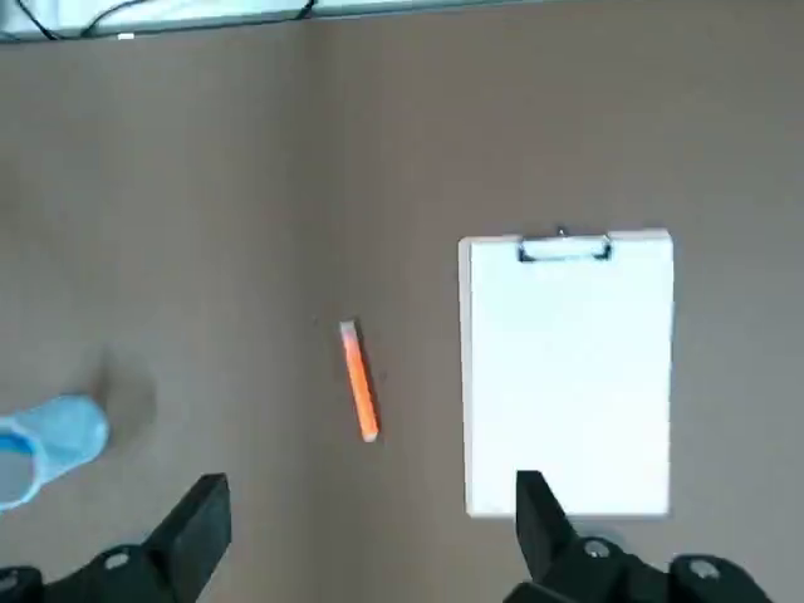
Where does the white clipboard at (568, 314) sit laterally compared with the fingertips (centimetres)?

18.2 centimetres to the right

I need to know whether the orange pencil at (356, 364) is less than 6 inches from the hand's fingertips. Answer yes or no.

no

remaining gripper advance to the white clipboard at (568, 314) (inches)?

14.3 inches

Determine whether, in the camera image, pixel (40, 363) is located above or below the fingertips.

above

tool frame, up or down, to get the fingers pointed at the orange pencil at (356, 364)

down

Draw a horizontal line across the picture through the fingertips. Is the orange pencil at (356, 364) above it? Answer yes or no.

yes

